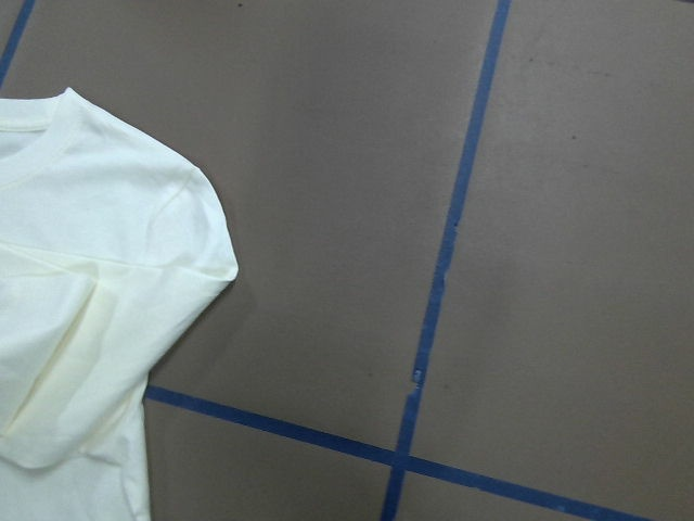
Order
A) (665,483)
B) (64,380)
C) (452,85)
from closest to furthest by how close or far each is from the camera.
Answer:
(665,483) < (64,380) < (452,85)

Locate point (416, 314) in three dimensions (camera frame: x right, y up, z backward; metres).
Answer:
(0.051, -0.041, -0.371)

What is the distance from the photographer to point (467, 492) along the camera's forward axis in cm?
34.6

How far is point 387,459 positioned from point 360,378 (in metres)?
0.059

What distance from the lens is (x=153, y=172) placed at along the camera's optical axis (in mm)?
403

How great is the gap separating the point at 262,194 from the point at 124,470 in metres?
0.226

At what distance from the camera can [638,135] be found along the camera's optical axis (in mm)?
388

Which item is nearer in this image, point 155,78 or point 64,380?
point 64,380

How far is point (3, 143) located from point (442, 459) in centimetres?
42.9

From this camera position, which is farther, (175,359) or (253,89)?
(253,89)

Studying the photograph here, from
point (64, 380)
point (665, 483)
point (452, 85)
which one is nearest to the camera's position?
point (665, 483)

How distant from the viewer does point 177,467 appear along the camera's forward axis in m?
0.359

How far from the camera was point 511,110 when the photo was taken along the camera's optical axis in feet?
1.303

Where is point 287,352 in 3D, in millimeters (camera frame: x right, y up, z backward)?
(-45, -69, -371)

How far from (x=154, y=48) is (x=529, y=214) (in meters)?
0.338

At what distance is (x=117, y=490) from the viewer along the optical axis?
0.357 m

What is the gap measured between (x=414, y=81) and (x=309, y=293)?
0.191 m

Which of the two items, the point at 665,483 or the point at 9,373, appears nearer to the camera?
the point at 665,483

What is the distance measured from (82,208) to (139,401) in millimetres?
159

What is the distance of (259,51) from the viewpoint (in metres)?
0.419

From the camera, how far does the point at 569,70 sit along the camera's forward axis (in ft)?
1.315

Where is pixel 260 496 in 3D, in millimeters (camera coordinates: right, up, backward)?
(-62, -167, -352)

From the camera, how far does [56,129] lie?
1.357 feet
